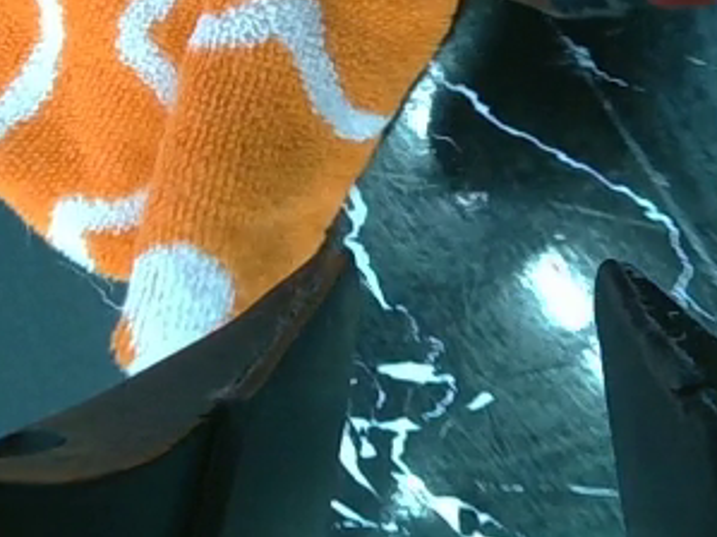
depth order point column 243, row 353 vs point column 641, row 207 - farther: point column 641, row 207
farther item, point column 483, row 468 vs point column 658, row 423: point column 483, row 468
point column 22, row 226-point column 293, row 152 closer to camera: point column 293, row 152
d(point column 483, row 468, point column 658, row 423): 117 mm
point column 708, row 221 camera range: 177 mm
